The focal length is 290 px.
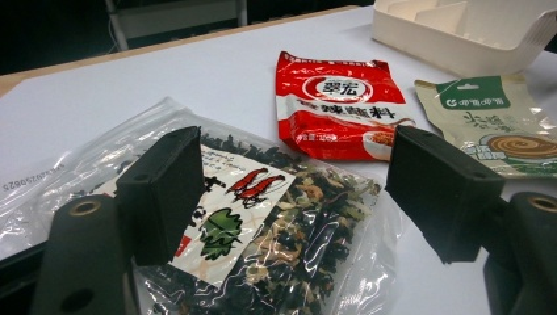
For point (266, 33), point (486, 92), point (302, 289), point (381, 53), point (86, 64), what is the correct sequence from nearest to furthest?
point (302, 289) → point (486, 92) → point (86, 64) → point (381, 53) → point (266, 33)

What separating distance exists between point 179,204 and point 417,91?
34.9cm

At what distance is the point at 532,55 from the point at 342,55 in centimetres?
25.3

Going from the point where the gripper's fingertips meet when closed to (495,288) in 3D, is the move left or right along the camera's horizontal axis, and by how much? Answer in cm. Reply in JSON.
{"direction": "right", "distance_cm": 4.7}

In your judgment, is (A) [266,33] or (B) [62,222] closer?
(B) [62,222]

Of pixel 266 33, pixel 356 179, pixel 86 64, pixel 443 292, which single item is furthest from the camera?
pixel 266 33

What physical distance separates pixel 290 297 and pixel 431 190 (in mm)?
100

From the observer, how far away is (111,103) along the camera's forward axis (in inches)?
12.74

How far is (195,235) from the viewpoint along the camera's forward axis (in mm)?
175

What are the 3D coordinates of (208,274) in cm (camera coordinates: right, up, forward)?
(-3.8, -6.4, 15.5)

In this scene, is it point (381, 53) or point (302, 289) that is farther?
point (381, 53)

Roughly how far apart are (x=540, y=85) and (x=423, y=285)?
387mm

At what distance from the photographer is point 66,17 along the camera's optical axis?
5.371 feet

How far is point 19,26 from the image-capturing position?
1.544 meters

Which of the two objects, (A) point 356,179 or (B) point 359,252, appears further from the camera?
(A) point 356,179

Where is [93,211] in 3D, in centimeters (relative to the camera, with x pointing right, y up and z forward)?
(-4.5, -1.3, 6.9)

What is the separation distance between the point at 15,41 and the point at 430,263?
7.220ft

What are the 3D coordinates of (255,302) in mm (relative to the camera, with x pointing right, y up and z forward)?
(-12, -75, 147)

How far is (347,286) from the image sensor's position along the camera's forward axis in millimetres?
169

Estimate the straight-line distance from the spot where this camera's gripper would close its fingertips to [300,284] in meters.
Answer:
0.089

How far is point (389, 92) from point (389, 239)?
0.703 feet

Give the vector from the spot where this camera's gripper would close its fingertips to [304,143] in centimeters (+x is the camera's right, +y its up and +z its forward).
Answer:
(1.7, 0.7, 13.5)

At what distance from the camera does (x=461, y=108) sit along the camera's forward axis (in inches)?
13.18

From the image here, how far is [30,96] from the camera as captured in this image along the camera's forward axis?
0.331 metres

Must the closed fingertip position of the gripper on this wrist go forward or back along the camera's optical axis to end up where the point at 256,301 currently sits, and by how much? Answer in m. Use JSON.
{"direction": "forward", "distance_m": 0.039}

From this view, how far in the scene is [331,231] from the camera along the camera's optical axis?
186mm

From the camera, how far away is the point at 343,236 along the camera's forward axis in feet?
0.608
